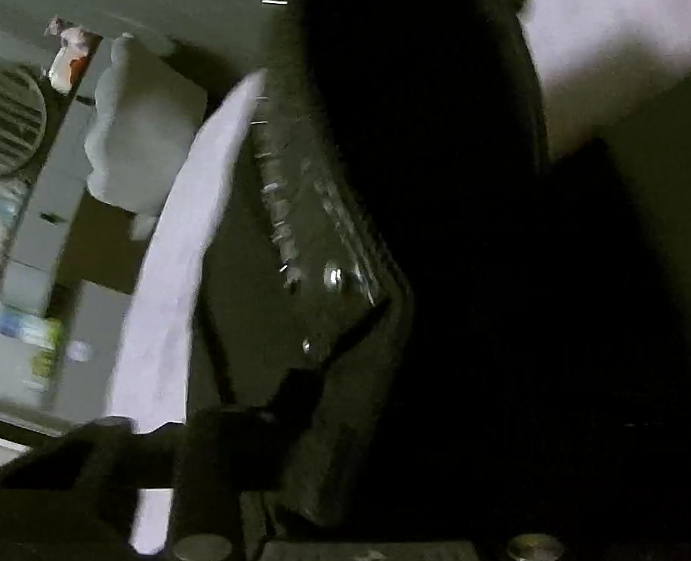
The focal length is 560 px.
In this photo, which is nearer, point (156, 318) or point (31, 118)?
point (156, 318)

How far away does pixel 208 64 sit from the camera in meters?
1.70

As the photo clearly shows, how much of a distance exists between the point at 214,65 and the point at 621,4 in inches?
65.99

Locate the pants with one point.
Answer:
(424, 103)

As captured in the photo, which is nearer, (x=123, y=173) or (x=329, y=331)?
(x=329, y=331)

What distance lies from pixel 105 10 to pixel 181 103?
0.44 meters

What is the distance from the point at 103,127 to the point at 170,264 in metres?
0.86

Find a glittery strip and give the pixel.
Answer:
[311, 223]

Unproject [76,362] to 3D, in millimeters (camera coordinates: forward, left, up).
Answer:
(1434, 743, -232)

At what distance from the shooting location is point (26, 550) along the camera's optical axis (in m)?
0.05

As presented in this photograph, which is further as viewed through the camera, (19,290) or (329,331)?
(19,290)

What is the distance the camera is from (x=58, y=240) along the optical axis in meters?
1.49

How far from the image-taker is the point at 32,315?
156.3 cm

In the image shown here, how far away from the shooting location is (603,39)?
211 millimetres

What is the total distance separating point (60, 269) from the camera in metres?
1.48

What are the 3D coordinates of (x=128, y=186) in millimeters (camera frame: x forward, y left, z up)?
(1444, 588, 248)

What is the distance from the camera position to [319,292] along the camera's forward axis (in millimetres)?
101

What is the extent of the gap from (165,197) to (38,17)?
0.85 metres

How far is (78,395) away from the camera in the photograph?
1417mm
